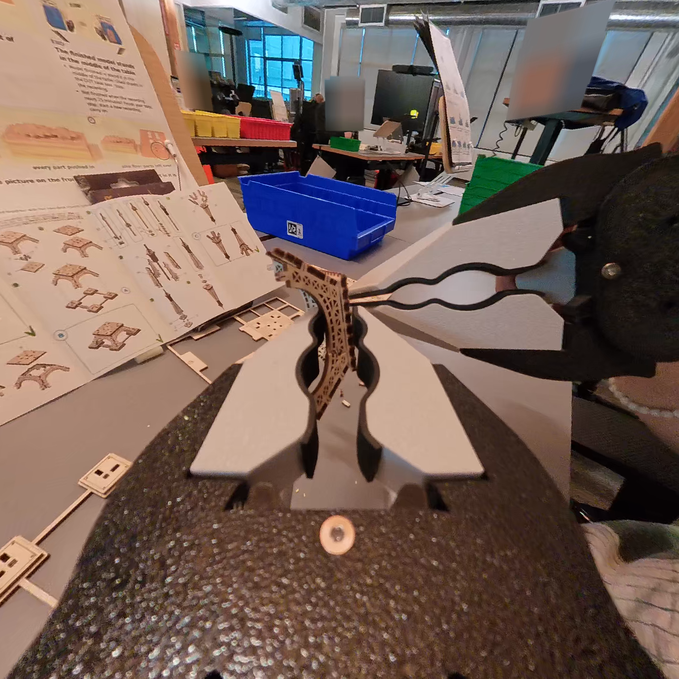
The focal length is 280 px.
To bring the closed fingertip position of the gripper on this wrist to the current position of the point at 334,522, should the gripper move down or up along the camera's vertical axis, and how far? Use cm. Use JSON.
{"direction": "down", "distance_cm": 4.8}

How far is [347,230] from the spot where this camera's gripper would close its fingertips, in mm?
426

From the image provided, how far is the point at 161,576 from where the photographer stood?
0.045 metres

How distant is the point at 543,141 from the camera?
227.8cm

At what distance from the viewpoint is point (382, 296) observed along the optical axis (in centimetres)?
15.3

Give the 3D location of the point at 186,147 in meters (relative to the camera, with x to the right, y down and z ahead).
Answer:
(-0.222, -0.280, 0.414)

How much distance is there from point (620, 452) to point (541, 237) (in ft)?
1.135

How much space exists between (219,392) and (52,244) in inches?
12.87

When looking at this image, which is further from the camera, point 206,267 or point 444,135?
point 444,135

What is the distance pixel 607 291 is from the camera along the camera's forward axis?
112mm

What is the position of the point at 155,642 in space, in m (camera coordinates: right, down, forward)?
(-0.025, 0.041, 0.039)

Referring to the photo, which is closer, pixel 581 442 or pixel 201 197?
pixel 581 442

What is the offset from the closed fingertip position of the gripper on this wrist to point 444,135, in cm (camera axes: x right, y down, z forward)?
(36.4, -69.5, 83.8)

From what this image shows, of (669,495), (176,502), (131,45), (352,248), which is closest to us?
(176,502)

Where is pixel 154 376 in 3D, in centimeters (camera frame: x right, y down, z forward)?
(-18.5, 3.7, 28.5)

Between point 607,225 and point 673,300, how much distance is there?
3.7 centimetres

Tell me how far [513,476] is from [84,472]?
0.904 feet

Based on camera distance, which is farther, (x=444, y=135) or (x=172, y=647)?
(x=444, y=135)

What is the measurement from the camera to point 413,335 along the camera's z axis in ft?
0.477

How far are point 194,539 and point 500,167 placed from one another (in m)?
0.967

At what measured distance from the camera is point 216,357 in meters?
0.316

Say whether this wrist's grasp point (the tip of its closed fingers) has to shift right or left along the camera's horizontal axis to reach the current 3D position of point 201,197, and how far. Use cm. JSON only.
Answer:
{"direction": "left", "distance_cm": 18.4}

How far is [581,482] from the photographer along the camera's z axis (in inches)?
40.29

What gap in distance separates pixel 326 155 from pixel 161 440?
388.4 cm

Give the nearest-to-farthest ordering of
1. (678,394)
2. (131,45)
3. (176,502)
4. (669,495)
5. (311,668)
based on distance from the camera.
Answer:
(311,668)
(176,502)
(678,394)
(669,495)
(131,45)

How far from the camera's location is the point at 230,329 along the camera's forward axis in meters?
0.360

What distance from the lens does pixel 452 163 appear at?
102.5cm
